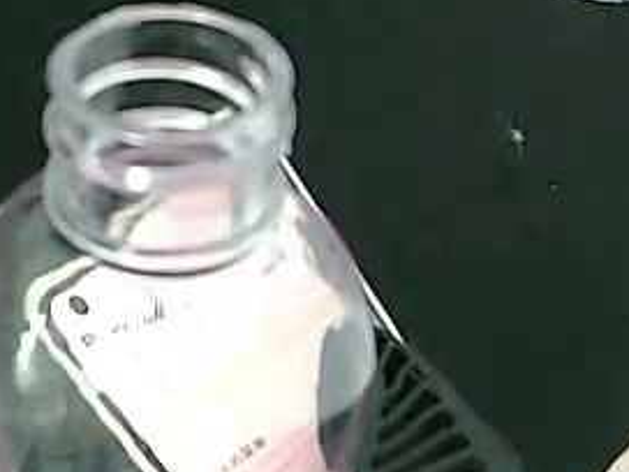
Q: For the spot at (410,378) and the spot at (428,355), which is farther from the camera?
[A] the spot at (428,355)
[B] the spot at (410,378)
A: A
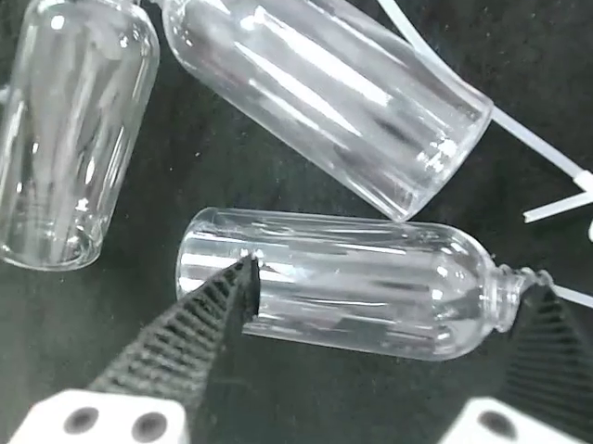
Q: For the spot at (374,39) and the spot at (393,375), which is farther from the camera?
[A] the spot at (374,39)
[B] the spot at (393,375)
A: B
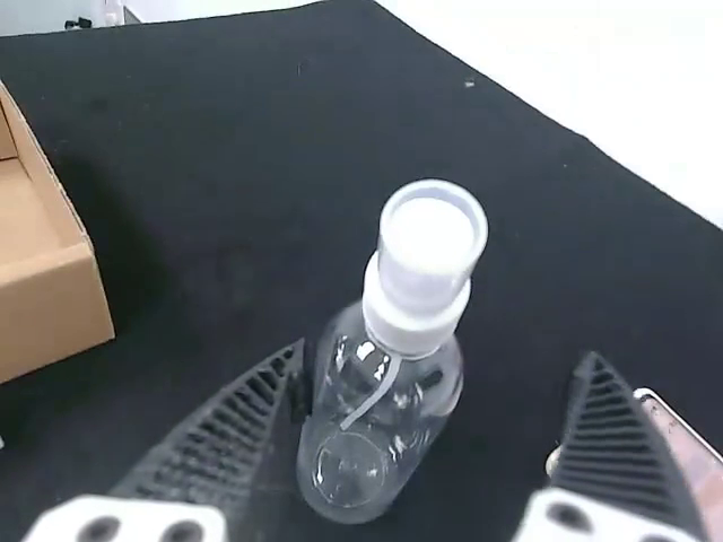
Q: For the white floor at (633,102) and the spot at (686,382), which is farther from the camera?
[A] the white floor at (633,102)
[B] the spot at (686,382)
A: A
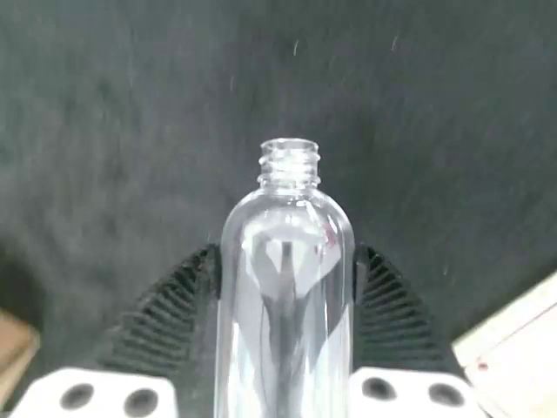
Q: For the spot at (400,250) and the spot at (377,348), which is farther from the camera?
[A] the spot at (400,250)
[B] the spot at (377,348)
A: A
